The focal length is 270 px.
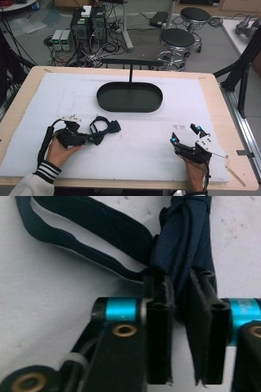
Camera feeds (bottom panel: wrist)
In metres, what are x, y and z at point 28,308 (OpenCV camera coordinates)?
(-0.038, 0.005, 0.105)

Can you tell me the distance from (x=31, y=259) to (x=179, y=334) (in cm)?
6.6

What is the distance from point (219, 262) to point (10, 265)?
0.101m

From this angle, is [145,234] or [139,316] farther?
[145,234]

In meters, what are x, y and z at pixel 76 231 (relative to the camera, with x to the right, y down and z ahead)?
(-0.024, -0.029, 0.121)

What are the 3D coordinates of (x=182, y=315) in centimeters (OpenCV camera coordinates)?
(2.0, 0.8, 9.9)

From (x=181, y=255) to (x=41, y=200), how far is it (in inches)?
2.25

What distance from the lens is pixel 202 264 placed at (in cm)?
11.0

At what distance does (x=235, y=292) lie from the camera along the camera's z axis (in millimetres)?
137

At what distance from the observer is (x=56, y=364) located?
4.00 inches

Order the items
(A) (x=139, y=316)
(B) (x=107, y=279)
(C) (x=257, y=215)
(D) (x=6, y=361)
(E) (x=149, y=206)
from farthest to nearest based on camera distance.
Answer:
(C) (x=257, y=215), (E) (x=149, y=206), (B) (x=107, y=279), (D) (x=6, y=361), (A) (x=139, y=316)

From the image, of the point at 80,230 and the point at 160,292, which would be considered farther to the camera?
the point at 80,230

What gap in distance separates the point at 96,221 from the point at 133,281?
0.096ft

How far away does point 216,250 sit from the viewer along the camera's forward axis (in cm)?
14.3

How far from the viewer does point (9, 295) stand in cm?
10.4

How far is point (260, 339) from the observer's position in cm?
6.6

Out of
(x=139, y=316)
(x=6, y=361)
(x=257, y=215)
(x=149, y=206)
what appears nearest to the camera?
(x=139, y=316)

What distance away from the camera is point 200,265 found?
0.352 ft

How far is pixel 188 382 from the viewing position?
114 mm

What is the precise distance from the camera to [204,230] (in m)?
0.112

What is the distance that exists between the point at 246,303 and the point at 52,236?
0.080 m

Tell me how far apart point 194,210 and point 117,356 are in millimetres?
72

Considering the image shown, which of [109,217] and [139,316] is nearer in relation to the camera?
[139,316]
